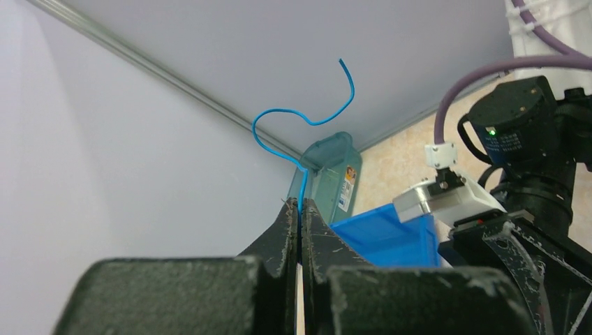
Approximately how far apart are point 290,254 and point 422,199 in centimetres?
18.6

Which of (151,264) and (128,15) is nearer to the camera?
(151,264)

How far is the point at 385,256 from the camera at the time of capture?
66.6 centimetres

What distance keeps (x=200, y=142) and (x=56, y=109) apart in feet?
1.088

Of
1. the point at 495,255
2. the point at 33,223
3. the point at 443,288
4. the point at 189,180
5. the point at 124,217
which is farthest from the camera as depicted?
the point at 189,180

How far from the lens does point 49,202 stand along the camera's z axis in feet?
1.976

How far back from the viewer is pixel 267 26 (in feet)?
2.327

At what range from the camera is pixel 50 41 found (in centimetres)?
71.7

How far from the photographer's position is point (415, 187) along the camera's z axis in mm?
244

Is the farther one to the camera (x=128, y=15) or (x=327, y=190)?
(x=327, y=190)

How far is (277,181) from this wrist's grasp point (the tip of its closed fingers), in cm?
84.7

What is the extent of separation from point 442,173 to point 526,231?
0.070m

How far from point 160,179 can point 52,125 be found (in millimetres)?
252

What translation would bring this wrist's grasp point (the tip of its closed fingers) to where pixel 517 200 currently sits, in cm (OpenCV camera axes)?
(18.9, 1.0, 11.1)

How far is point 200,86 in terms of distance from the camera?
89.4 centimetres

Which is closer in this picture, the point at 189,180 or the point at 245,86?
the point at 189,180

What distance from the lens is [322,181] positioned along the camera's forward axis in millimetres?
1010

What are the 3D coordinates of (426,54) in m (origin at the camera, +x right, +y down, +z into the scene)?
(0.295, -0.266, 0.702)

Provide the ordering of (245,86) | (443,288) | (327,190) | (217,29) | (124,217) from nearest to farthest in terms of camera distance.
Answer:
(443,288), (124,217), (217,29), (245,86), (327,190)

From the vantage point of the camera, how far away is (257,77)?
833mm

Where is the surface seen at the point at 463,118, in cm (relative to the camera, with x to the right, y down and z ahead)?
(16.0, -4.9, 29.5)

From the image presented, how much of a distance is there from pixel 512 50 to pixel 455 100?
0.499 feet

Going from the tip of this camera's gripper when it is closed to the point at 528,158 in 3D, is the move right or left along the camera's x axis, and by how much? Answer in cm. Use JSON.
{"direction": "right", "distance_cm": 19.7}

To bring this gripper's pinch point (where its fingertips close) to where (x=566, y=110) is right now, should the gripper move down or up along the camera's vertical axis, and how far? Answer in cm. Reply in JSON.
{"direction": "up", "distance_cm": 7.2}

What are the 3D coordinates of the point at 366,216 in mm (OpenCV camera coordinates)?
(135, 101, 619)

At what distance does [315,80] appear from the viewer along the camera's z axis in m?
0.812

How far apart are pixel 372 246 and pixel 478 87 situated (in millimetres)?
441
